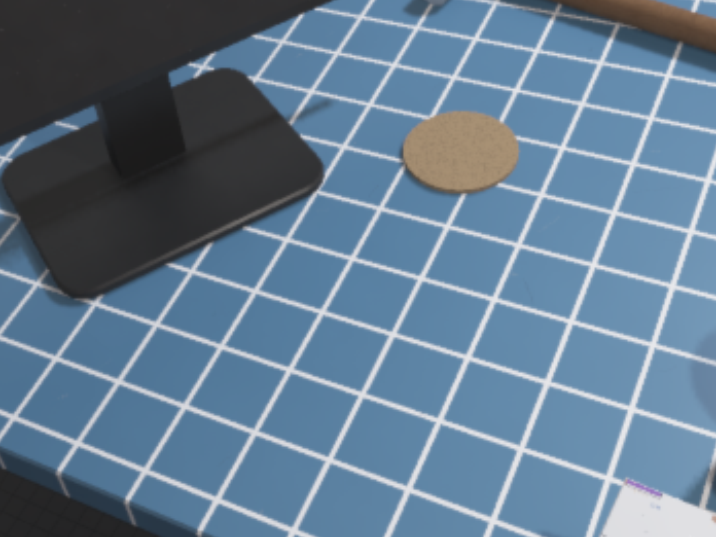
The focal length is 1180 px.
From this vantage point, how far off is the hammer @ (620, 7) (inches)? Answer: 38.3 inches
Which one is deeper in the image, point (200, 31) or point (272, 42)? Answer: Point (272, 42)
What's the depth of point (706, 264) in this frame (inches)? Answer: 32.3 inches
